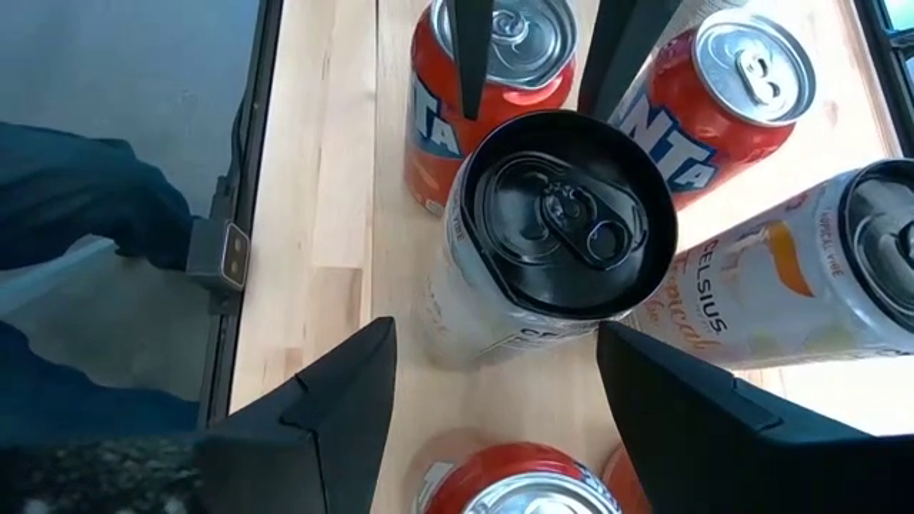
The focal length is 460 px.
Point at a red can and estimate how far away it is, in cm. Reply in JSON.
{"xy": [721, 100], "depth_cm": 17.5}
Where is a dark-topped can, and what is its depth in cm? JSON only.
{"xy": [553, 257], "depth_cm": 10.6}
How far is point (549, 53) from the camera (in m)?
0.168
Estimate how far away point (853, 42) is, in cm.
60.1
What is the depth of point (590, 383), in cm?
25.9
